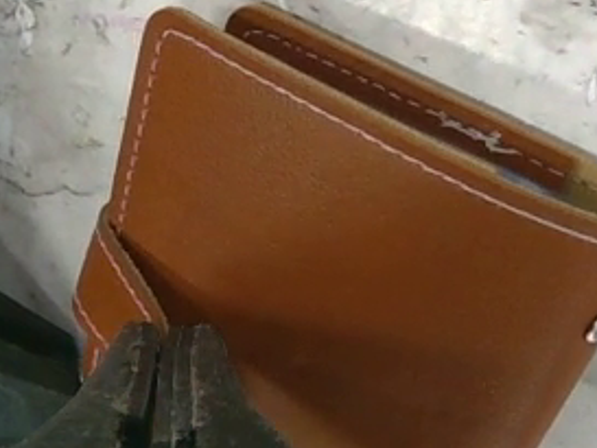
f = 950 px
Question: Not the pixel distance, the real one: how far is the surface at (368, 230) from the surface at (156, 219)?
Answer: The straight-line distance between the surface at (368, 230) and the surface at (156, 219) is 3.7 cm.

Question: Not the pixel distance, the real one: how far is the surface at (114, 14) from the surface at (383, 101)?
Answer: The straight-line distance between the surface at (114, 14) and the surface at (383, 101) is 5.3 cm.

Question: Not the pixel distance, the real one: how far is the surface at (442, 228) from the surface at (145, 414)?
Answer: The straight-line distance between the surface at (442, 228) and the surface at (145, 414) is 5.2 cm.

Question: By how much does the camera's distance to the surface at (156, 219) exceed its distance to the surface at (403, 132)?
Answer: Behind the surface at (403, 132), at a greater camera distance, sits the surface at (156, 219), by 2.1 cm.

